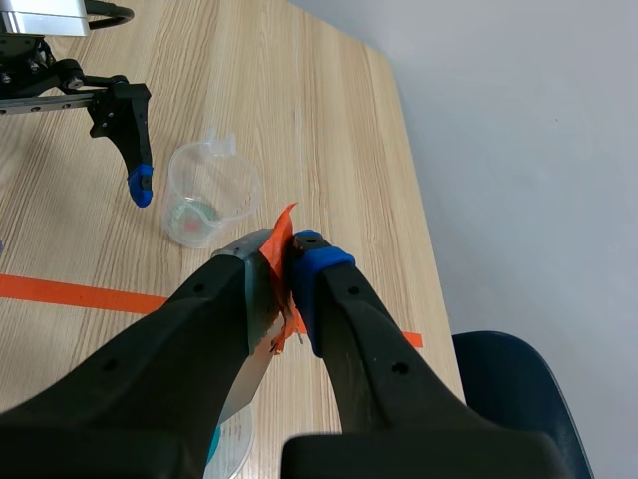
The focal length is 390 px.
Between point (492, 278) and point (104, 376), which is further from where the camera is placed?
point (492, 278)

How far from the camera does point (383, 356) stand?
0.069 meters

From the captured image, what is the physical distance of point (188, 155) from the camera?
39.9cm

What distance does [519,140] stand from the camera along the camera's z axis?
86.0 centimetres

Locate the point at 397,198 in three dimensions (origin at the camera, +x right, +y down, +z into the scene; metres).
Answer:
(0.124, -0.067, 0.673)

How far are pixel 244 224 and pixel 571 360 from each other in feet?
3.668

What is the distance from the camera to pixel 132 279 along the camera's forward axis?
0.387 metres

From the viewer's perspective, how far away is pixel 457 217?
1049 mm

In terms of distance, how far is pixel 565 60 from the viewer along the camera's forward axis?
28.95 inches

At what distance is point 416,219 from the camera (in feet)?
2.211

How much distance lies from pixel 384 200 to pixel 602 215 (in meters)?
0.562

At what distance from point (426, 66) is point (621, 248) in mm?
611

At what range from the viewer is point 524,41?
750mm

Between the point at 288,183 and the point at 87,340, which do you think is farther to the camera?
the point at 288,183

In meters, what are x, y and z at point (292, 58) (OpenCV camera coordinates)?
(-0.059, -0.324, 0.704)

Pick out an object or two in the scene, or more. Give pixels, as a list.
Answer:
- empty beaker [210, 191]

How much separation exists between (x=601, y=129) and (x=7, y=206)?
961 mm
